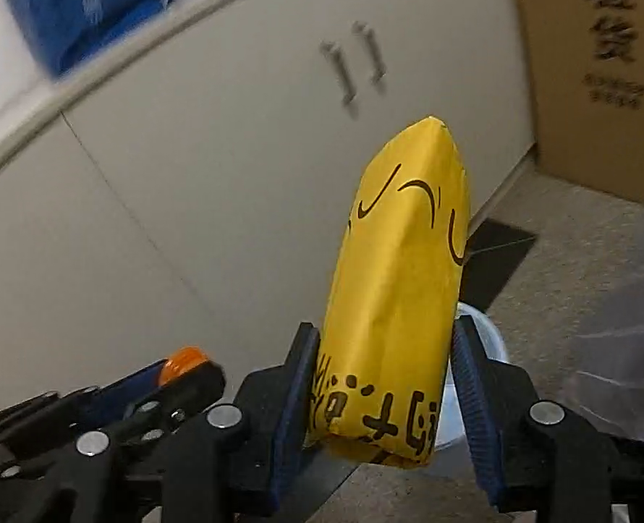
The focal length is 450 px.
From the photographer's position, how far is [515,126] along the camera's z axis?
991 millimetres

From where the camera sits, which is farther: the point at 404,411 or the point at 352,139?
the point at 352,139

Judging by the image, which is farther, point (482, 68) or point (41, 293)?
point (482, 68)

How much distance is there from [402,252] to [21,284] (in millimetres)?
497

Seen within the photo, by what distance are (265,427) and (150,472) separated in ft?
0.08

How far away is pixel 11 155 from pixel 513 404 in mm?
495

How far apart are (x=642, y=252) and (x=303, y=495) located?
779 mm

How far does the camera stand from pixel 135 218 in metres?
0.51

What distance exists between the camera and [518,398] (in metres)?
0.08

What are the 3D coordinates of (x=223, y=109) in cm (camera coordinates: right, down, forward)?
(-12.6, -18.5, 52.6)

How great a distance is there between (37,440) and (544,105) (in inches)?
44.63

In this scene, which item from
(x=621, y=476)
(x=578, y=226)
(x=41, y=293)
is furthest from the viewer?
(x=578, y=226)

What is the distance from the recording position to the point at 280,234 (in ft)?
2.16

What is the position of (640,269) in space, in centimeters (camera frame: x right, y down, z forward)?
(20.6, 1.0, 23.8)

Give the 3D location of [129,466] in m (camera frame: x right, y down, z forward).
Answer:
(-0.038, 0.040, 0.074)

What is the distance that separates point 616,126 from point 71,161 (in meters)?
1.04

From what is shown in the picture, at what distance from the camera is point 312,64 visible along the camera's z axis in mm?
580

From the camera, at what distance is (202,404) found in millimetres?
177

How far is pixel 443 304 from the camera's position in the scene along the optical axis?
11.3cm

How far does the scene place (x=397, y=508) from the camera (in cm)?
71.9

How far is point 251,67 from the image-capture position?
0.53 meters

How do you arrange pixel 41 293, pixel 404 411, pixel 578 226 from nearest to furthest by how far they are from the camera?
pixel 404 411
pixel 41 293
pixel 578 226

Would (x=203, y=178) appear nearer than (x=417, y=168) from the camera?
No
